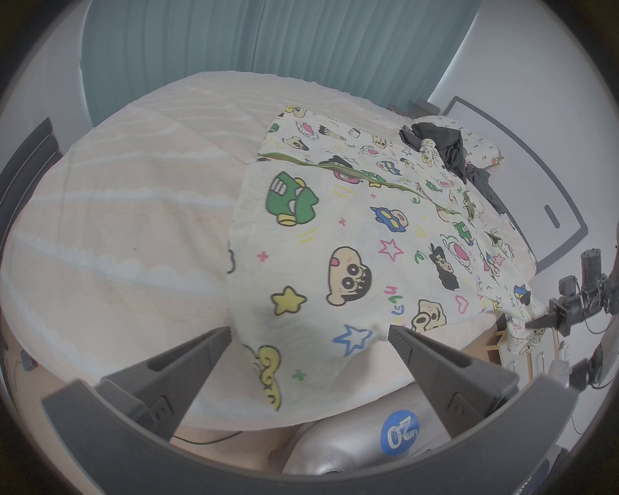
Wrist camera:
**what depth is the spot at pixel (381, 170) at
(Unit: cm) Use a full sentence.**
The camera sees the spot at pixel (381, 170) at a depth of 26.4 centimetres.

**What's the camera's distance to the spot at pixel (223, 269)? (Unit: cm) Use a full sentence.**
The spot at pixel (223, 269) appears at a camera distance of 10.8 centimetres.

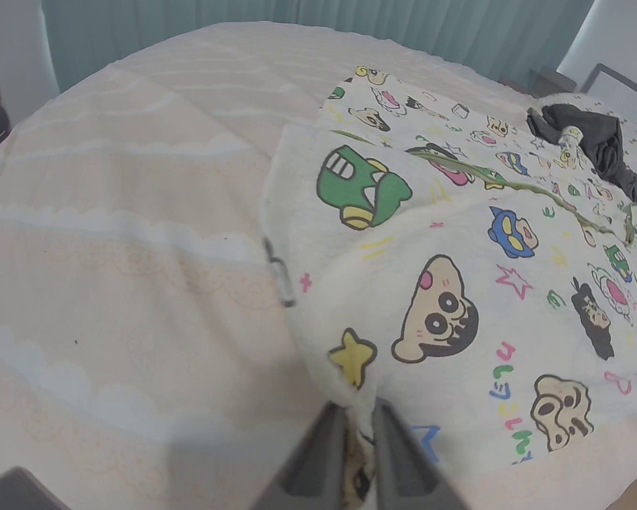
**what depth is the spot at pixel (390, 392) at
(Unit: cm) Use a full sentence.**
The camera sees the spot at pixel (390, 392) at a depth of 7.4 centimetres.

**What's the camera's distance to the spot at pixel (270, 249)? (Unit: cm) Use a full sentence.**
The spot at pixel (270, 249) appears at a camera distance of 10.9 centimetres.

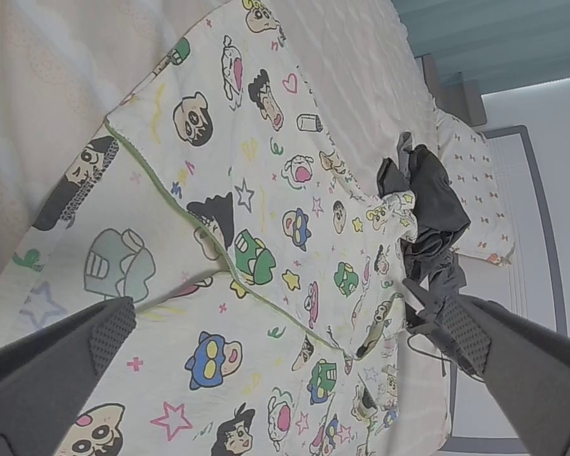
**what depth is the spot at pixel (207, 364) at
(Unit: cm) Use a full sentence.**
The camera sees the spot at pixel (207, 364) at a depth of 22.6 centimetres.

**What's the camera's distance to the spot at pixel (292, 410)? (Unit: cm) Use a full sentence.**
The spot at pixel (292, 410) appears at a camera distance of 31.4 centimetres.

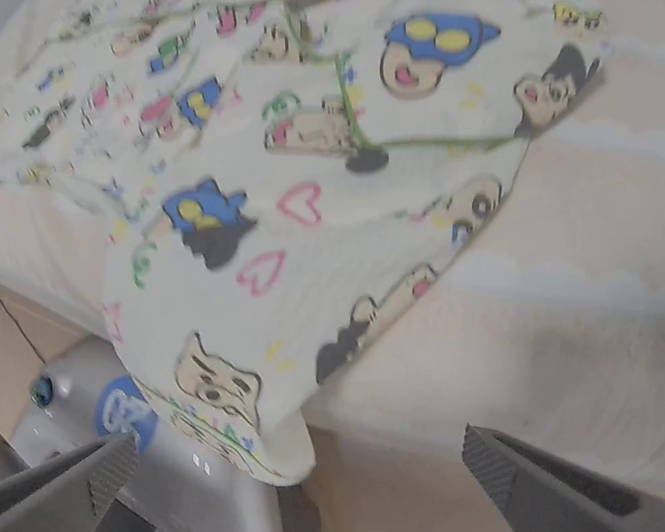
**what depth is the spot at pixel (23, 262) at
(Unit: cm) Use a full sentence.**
The camera sees the spot at pixel (23, 262) at a depth of 23.2 centimetres.

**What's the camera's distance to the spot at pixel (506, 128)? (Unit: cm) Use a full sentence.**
The spot at pixel (506, 128) appears at a camera distance of 13.8 centimetres.

